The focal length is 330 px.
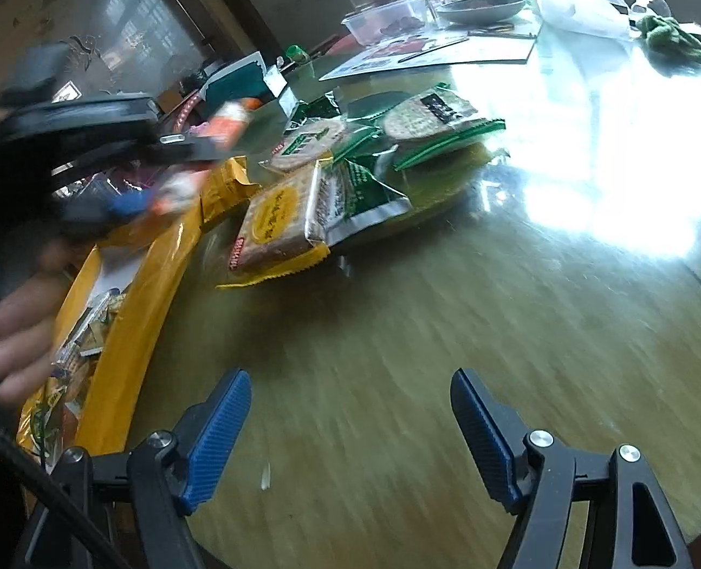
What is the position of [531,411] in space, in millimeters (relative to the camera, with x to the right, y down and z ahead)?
(81, 57, 126)

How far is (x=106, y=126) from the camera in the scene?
0.108 meters

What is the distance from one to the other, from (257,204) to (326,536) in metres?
0.216

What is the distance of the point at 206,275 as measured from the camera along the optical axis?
308mm

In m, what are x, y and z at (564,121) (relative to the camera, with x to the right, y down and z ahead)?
(0.173, -0.132, 0.206)

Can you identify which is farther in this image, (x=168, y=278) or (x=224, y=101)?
(x=224, y=101)

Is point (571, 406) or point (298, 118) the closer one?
point (571, 406)

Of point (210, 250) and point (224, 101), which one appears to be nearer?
point (210, 250)

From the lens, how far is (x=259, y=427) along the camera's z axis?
185 mm

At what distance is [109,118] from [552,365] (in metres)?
0.234

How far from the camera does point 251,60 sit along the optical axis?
1.523ft

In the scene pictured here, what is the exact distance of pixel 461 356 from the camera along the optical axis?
158mm

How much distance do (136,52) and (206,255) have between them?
162.2 centimetres

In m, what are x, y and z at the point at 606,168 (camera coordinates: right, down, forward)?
(0.178, -0.081, 0.171)

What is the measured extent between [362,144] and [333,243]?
0.359ft

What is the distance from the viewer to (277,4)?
4.275ft

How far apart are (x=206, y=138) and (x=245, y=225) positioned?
69 mm

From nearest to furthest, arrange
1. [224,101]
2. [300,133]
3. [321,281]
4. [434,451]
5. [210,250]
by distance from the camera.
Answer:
[434,451] < [321,281] < [300,133] < [210,250] < [224,101]

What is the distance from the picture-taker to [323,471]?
153 mm

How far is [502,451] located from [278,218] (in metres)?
0.178

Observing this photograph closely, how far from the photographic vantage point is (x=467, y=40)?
0.352 metres

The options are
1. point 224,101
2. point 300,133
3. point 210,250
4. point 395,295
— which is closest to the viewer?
point 395,295

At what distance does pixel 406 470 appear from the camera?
13.7 cm
